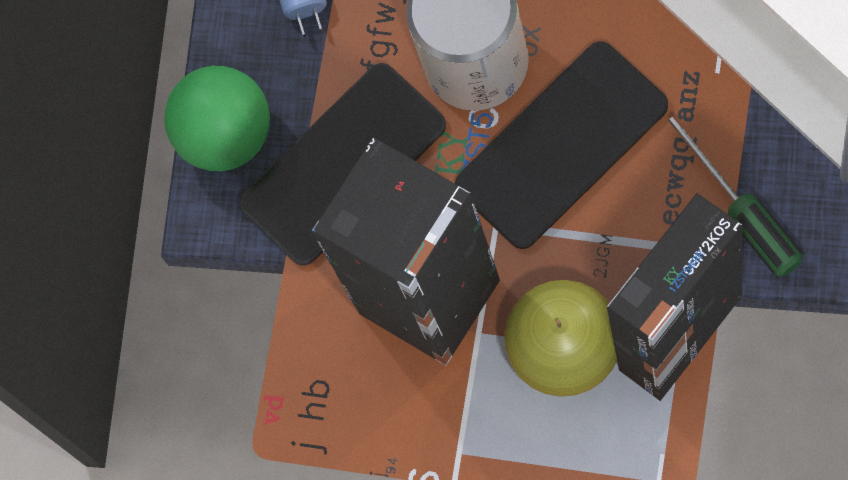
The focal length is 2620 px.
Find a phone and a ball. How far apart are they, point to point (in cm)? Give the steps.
Phone: at (334, 153), depth ≈ 183.2 cm
Ball: at (217, 118), depth ≈ 178.3 cm
Gap in the image plane ≈ 8.1 cm
Depth gap = 183.2 − 178.3 = 4.9 cm
Total distance = √(gap in the image plane² + depth gap²) = √(8.1² + 4.9²) = 9.5 cm
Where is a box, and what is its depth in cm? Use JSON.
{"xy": [677, 296], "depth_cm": 159.9}
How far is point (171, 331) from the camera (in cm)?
273.4
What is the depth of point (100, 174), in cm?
260.5
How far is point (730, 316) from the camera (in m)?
2.671
